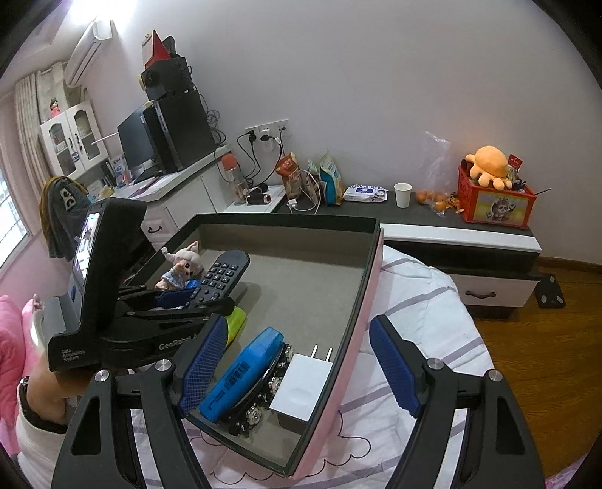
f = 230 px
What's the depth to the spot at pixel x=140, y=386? That's 0.054 m.
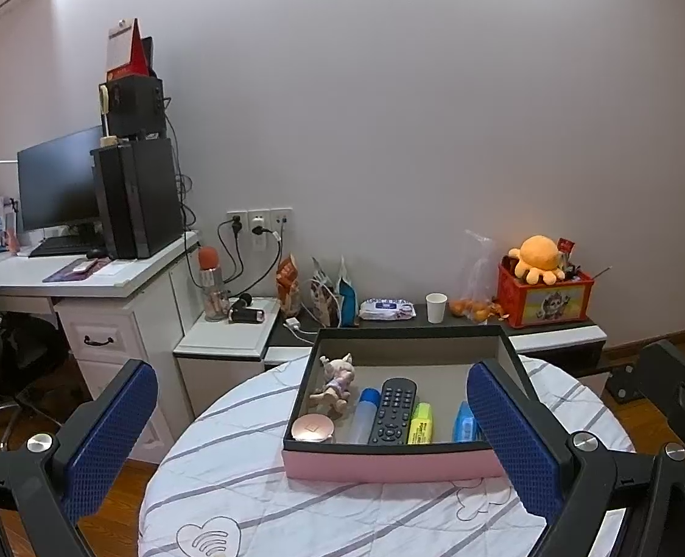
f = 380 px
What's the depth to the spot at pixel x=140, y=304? That's 0.924 m.
